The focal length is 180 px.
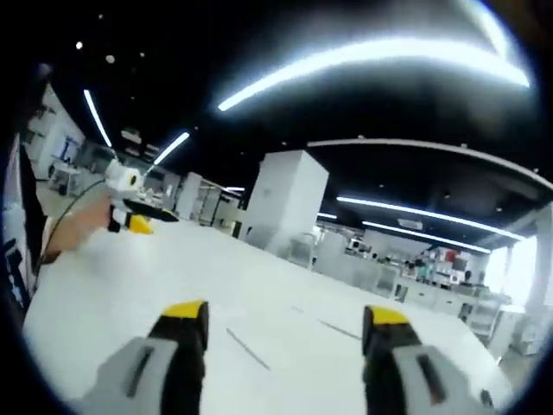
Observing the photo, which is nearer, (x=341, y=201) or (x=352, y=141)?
(x=352, y=141)

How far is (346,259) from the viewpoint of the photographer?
1172 mm

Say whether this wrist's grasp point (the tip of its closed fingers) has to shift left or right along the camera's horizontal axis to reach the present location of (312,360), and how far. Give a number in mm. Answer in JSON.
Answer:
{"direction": "right", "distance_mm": 35}

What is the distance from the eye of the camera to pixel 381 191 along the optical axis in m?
4.319

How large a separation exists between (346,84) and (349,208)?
13.501ft

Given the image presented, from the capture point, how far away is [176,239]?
74.6 centimetres

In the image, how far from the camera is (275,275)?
0.737 meters

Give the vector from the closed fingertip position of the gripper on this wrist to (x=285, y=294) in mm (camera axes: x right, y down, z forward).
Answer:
(-1, 175, 401)

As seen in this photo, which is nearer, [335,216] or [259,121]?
[259,121]

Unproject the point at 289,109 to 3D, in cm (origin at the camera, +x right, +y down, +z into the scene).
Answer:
(11.3, -185.5, 265.9)

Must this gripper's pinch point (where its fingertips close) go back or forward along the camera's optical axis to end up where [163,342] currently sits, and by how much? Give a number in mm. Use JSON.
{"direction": "back", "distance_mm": 76}

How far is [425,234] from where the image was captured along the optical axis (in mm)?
4315

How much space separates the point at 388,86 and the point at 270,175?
118.50 inches

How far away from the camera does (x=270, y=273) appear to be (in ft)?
2.452

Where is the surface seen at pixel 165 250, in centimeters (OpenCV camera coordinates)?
(-40.5, 10.6, 53.2)

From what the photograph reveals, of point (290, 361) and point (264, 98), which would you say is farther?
point (264, 98)

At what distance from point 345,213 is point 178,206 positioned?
18.380 feet

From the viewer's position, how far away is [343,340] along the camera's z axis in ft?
0.987

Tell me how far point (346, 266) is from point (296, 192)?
2645 mm

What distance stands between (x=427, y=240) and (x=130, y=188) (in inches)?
244.50

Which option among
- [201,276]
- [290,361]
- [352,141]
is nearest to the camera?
[290,361]

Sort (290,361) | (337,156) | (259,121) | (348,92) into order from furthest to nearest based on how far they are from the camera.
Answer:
(337,156), (259,121), (348,92), (290,361)

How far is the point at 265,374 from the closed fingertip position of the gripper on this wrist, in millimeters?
148

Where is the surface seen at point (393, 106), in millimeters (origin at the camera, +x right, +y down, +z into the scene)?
(1558, -1583, 1831)

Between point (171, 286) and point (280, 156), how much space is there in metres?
3.958

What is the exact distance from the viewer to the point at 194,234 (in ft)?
3.504

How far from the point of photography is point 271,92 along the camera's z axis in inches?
91.86
